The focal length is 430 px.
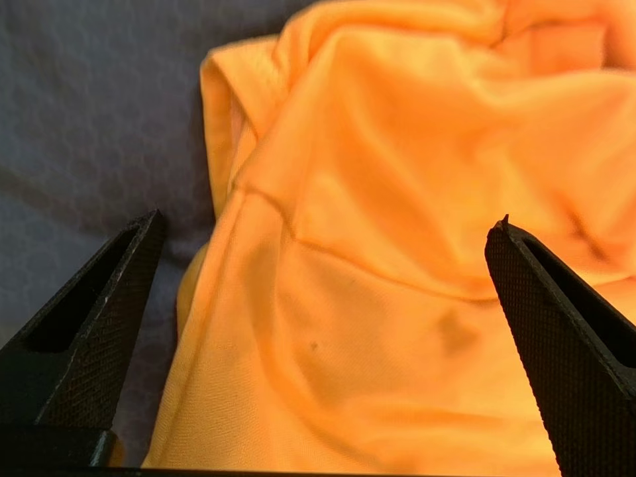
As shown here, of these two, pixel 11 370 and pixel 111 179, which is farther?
pixel 111 179

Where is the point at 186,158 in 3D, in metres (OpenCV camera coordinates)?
(-0.038, -0.023, 0.123)

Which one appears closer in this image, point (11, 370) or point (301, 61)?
point (11, 370)

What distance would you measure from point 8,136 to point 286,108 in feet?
0.24

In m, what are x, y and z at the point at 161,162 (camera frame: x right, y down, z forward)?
(-0.045, -0.022, 0.120)

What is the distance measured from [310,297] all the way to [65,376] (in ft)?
0.27

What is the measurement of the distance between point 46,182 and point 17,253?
0.02 metres

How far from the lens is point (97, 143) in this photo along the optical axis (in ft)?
0.37

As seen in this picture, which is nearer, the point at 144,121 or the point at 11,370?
the point at 11,370

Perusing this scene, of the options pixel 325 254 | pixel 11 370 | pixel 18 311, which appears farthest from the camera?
pixel 325 254

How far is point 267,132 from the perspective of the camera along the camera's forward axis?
0.411 feet

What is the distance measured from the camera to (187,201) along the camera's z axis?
12.3 centimetres

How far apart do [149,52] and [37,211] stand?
0.05 meters

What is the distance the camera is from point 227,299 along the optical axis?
12.4 centimetres

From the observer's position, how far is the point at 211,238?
0.400 ft

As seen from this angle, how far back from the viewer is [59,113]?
11.0cm

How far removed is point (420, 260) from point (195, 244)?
0.252 feet

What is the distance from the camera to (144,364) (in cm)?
11.9

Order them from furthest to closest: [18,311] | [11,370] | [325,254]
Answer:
1. [325,254]
2. [18,311]
3. [11,370]

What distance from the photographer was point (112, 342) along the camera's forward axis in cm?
8.4

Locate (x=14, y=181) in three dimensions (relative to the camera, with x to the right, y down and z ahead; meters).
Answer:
(-0.078, -0.015, 0.106)

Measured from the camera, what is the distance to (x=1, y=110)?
10.4cm

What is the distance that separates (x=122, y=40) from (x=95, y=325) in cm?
8.2
